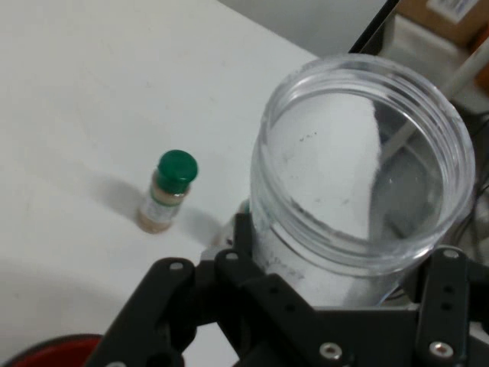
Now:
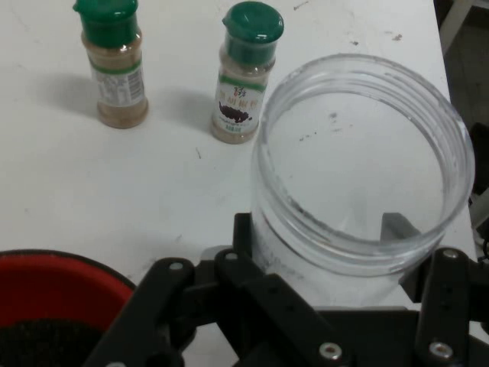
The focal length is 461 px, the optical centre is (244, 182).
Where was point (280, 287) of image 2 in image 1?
on the gripper
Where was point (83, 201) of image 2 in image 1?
[117, 287]
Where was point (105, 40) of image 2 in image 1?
[171, 189]
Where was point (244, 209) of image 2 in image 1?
hidden
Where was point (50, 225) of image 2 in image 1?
[92, 302]
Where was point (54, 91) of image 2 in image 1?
[105, 191]
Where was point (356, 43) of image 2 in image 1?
[319, 198]
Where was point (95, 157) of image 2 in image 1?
[129, 253]
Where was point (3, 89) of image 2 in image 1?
[68, 182]
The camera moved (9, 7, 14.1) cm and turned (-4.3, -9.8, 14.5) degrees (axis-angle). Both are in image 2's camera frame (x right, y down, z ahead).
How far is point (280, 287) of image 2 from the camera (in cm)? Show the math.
In image 1: it moves with the camera, so can't triangulate
Estimated depth ~ 11.6 cm
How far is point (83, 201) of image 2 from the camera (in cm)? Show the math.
In image 1: (117, 287)
Lens distortion: small
Without the rotation = (117, 287) rotated by (4.3, 9.8, -14.5) degrees = (224, 267)
Shift in x = 224 - 83 = 141 px
Pixels from centre = 224 - 244 = -20 px
Depth = (focal length * move right - pixels from centre * move ahead) / shift = (461 * 9 - (-20) * 14.1) / 141 = (4149 - (-282)) / 141 = 4431 / 141 = 31.4 cm
